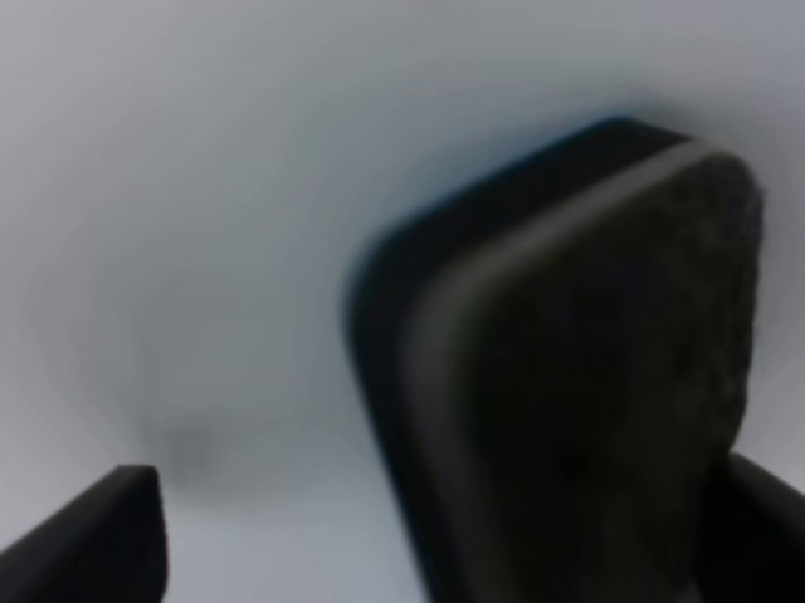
**Checking: how far is the dark eraser block at 577,376 from my camera right now in inches?**
The distance between the lens and the dark eraser block at 577,376 is 4 inches.

**Identify whether the dark eraser block at 577,376 is left or right of the gripper in the image.**
The lateral correction needed for the dark eraser block at 577,376 is to the right.

